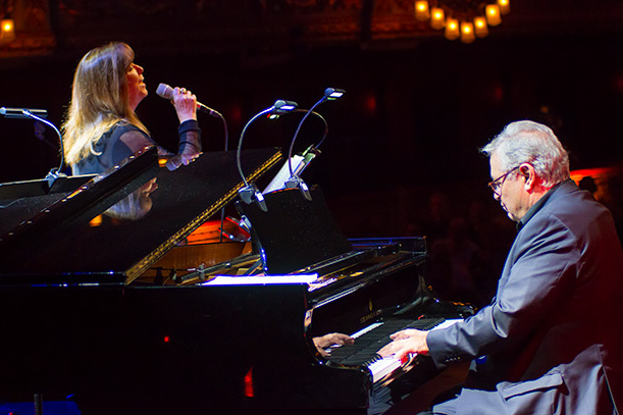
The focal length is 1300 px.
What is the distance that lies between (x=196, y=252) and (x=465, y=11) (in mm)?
6016

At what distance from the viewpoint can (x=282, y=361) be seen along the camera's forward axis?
326 centimetres

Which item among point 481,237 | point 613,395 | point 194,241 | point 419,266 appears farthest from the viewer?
point 481,237

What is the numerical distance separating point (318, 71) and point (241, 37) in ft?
2.44

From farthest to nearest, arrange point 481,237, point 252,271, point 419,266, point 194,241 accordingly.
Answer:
point 481,237, point 194,241, point 419,266, point 252,271

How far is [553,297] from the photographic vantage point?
3182 mm

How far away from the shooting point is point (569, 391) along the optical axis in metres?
3.22

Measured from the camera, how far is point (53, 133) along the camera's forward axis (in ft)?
35.6

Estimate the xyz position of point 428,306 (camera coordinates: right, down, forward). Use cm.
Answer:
(45, 38, 504)

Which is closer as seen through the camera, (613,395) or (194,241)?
(613,395)

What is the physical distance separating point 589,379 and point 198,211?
4.51ft

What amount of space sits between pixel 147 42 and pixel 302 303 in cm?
812

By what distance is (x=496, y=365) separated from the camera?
3497 millimetres

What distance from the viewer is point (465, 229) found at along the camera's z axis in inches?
402

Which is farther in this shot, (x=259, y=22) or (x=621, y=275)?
(x=259, y=22)

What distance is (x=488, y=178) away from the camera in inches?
433

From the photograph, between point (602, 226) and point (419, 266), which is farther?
point (419, 266)

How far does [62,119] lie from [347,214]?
99.8 inches

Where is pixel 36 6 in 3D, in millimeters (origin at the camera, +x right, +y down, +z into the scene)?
(-2337, -1705, 11021)

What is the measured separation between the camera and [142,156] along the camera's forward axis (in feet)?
15.6

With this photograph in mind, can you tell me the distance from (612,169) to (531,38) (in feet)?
4.36

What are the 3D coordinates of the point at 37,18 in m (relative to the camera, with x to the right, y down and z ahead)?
(-2.32, -1.60, 11.00)

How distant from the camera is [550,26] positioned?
11179 mm
